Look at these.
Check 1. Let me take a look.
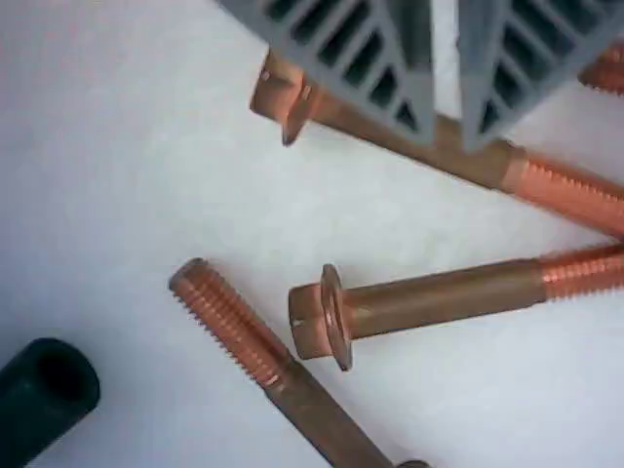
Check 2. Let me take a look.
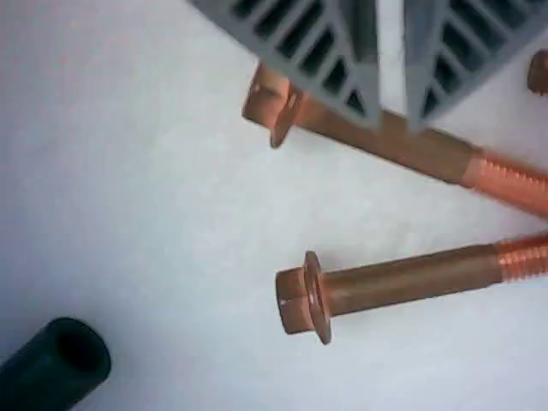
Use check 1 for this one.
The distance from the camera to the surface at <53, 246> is 7 inches.
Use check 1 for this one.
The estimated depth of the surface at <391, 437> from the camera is 6 inches.
